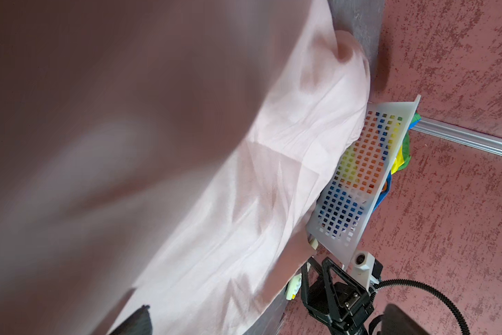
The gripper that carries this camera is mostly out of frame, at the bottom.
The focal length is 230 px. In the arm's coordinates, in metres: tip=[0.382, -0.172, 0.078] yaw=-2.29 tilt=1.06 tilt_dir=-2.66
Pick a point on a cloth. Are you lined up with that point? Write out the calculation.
Cloth: at (109, 202)
Where the gripper would land, going straight down: (152, 242)
Gap right in the image ≈ -0.006 m
Gap up in the image ≈ 0.034 m
Image right, in the arm's axes = (cos(yaw), sin(yaw)) = (cos(-2.29), sin(-2.29)) = (-0.659, -0.752)
Image up, in the arm's axes = (-sin(yaw), cos(yaw)) = (0.752, -0.659)
Move = gap right · image right + gap up · image up = -0.006 · (-0.659, -0.752) + 0.034 · (0.752, -0.659) = (0.030, -0.018) m
New position = tip + move = (0.382, -0.172) + (0.030, -0.018) = (0.412, -0.190) m
Distance to move = √(0.030² + (-0.018)²) = 0.035 m
Lined up (within 0.02 m)? 0.035 ≥ 0.02, so no
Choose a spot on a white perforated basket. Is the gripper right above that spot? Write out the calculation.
White perforated basket: at (346, 200)
Where the gripper would land, going straight down: (152, 242)
Gap right in the image ≈ 0.326 m
Gap up in the image ≈ -0.248 m (measured parallel to the ground, though from here the point appears above the landing spot)
Image right, in the arm's axes = (cos(yaw), sin(yaw)) = (cos(-2.29), sin(-2.29)) = (-0.659, -0.752)
Image up, in the arm's axes = (-sin(yaw), cos(yaw)) = (0.752, -0.659)
Move = gap right · image right + gap up · image up = 0.326 · (-0.659, -0.752) + (-0.248) · (0.752, -0.659) = (-0.401, -0.082) m
New position = tip + move = (0.382, -0.172) + (-0.401, -0.082) = (-0.019, -0.254) m
Distance to move = √((-0.401)² + (-0.082)²) = 0.409 m
Lined up (within 0.02 m)? 0.409 ≥ 0.02, so no
